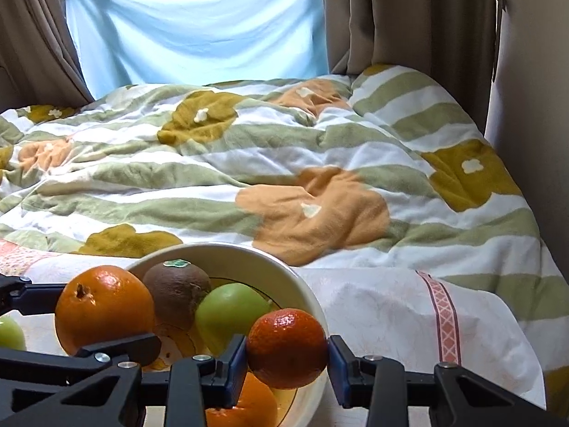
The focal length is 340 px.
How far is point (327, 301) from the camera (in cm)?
27.6
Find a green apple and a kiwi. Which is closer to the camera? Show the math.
Green apple: at (229, 312), depth ~ 21.5 cm
Kiwi: at (175, 292), depth ~ 24.2 cm
Depths: 21.5 < 24.2
Closer to the camera: green apple
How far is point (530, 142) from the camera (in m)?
0.770
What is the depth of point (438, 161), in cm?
69.8
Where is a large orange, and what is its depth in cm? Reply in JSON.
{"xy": [103, 308], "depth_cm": 15.5}
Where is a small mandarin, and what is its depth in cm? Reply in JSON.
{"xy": [287, 349], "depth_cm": 12.5}
